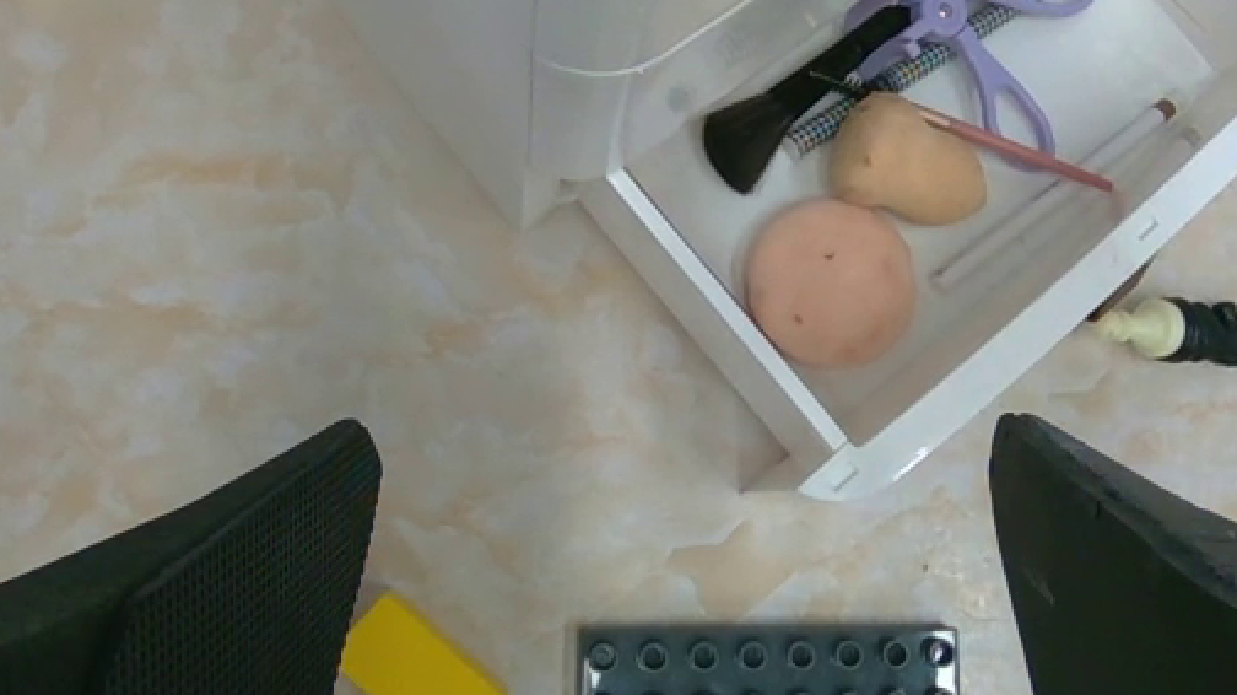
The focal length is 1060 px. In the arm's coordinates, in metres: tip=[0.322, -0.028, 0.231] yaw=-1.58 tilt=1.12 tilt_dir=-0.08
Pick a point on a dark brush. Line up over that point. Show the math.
Dark brush: pixel (766, 141)
Spot straight below the gripper: (588, 517)
Gap right in the picture ≈ 0.057 m
Gap up in the picture ≈ 0.126 m
Picture right, in the arm's axes = (cos(yaw), sin(yaw)) = (cos(-1.58), sin(-1.58)) = (-0.009, -1.000)
Picture up, in the arm's axes = (-sin(yaw), cos(yaw)) = (1.000, -0.009)
Move = gap right × picture right + gap up × picture up = 0.057 × (-0.009, -1.000) + 0.126 × (1.000, -0.009) = (0.125, -0.058) m
Goal = tip + move = (0.322, -0.028) + (0.125, -0.058) = (0.447, -0.086) m
Distance to move = √(0.125² + (-0.058)²) = 0.138 m
Lined up already (within 0.02 m)? 0.138 ≥ 0.02, so no
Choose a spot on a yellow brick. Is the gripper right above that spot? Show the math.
Yellow brick: pixel (423, 676)
Spot straight below the gripper: (588, 517)
Gap right in the picture ≈ -0.050 m
Gap up in the picture ≈ -0.047 m
Picture right, in the arm's axes = (cos(yaw), sin(yaw)) = (cos(-1.58), sin(-1.58)) = (-0.009, -1.000)
Picture up, in the arm's axes = (-sin(yaw), cos(yaw)) = (1.000, -0.009)
Move = gap right × picture right + gap up × picture up = -0.050 × (-0.009, -1.000) + (-0.047) × (1.000, -0.009) = (-0.047, 0.050) m
Goal = tip + move = (0.322, -0.028) + (-0.047, 0.050) = (0.275, 0.022) m
Distance to move = √((-0.047)² + 0.050²) = 0.069 m
Lined up (within 0.02 m)? 0.069 ≥ 0.02, so no
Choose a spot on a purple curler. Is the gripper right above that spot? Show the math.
Purple curler: pixel (963, 11)
Spot straight below the gripper: (588, 517)
Gap right in the picture ≈ 0.126 m
Gap up in the picture ≈ 0.175 m
Picture right, in the arm's axes = (cos(yaw), sin(yaw)) = (cos(-1.58), sin(-1.58)) = (-0.009, -1.000)
Picture up, in the arm's axes = (-sin(yaw), cos(yaw)) = (1.000, -0.009)
Move = gap right × picture right + gap up × picture up = 0.126 × (-0.009, -1.000) + 0.175 × (1.000, -0.009) = (0.174, -0.128) m
Goal = tip + move = (0.322, -0.028) + (0.174, -0.128) = (0.496, -0.156) m
Distance to move = √(0.174² + (-0.128)²) = 0.216 m
Lined up (within 0.02 m)? 0.216 ≥ 0.02, so no
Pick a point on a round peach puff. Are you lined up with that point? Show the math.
Round peach puff: pixel (828, 281)
Spot straight below the gripper: (588, 517)
Gap right in the picture ≈ 0.076 m
Gap up in the picture ≈ 0.077 m
Picture right, in the arm's axes = (cos(yaw), sin(yaw)) = (cos(-1.58), sin(-1.58)) = (-0.009, -1.000)
Picture up, in the arm's axes = (-sin(yaw), cos(yaw)) = (1.000, -0.009)
Move = gap right × picture right + gap up × picture up = 0.076 × (-0.009, -1.000) + 0.077 × (1.000, -0.009) = (0.076, -0.077) m
Goal = tip + move = (0.322, -0.028) + (0.076, -0.077) = (0.398, -0.105) m
Distance to move = √(0.076² + (-0.077)²) = 0.108 m
Lined up (within 0.02 m)? 0.108 ≥ 0.02, so no
